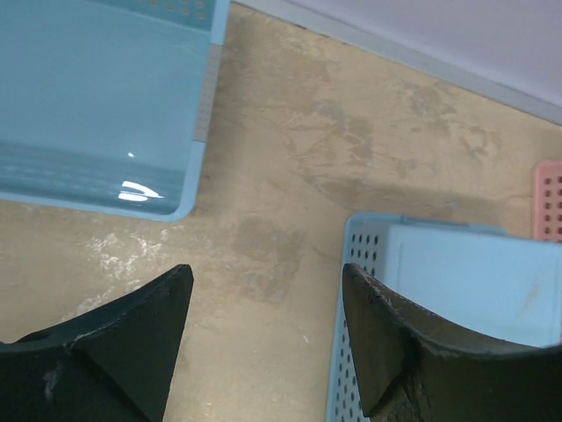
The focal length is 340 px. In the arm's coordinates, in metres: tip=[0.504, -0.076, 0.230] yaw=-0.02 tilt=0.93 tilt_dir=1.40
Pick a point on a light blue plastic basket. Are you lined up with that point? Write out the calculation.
Light blue plastic basket: at (108, 81)
Going straight down, the gripper lands at: (235, 254)
Offset right in the image ≈ -0.125 m
Offset up in the image ≈ 0.167 m
Image right, in the arm's axes = (cos(yaw), sin(yaw)) = (cos(-0.02), sin(-0.02)) = (1.000, -0.020)
Image up, in the arm's axes = (-sin(yaw), cos(yaw)) = (0.020, 1.000)
Move = offset right × image right + offset up × image up = -0.125 × (1.000, -0.020) + 0.167 × (0.020, 1.000) = (-0.122, 0.170) m
Target = tip + move = (0.504, -0.076) + (-0.122, 0.170) = (0.382, 0.094) m
Distance to move = √((-0.122)² + 0.170²) = 0.209 m
Lined up (within 0.02 m)? 0.209 ≥ 0.02, so no
